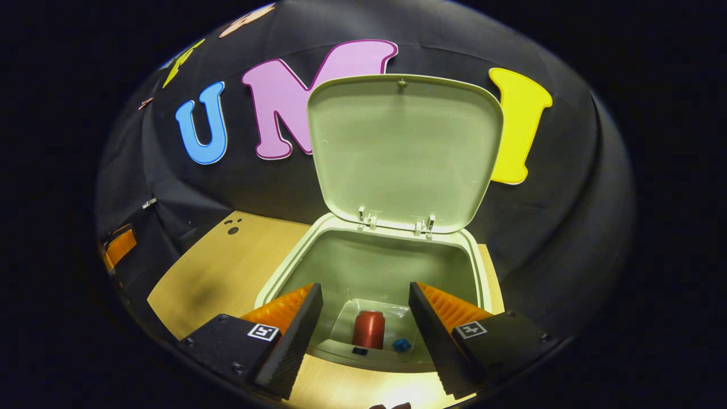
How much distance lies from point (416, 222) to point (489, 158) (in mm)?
123

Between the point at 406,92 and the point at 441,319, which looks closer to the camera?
the point at 441,319

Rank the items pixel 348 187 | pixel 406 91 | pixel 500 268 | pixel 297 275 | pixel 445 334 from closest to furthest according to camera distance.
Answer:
1. pixel 445 334
2. pixel 406 91
3. pixel 297 275
4. pixel 348 187
5. pixel 500 268

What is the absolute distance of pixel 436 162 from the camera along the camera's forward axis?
0.541 feet

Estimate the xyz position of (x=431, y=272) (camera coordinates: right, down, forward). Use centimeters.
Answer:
(11.1, 11.4, 27.0)

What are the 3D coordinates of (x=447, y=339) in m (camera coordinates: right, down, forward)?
(0.042, 0.074, 0.063)

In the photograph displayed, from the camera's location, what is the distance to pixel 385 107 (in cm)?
14.1

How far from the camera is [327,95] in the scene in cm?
14.1

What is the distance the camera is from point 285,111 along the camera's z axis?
0.985 ft

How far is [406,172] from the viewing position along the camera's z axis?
0.183 m

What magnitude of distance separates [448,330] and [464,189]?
0.510 ft

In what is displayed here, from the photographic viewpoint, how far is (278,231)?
614mm

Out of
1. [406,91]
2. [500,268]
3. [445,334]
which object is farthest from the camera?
[500,268]

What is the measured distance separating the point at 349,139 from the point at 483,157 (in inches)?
5.35

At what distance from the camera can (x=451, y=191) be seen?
0.588 ft

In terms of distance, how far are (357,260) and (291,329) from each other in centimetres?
23.0

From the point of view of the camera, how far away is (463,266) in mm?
182

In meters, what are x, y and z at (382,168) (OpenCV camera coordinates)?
(0.019, -0.051, 0.187)

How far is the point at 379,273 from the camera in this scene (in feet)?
1.024

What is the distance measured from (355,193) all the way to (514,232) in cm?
52.4

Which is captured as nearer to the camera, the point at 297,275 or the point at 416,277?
the point at 297,275

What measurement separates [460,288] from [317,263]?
188 millimetres
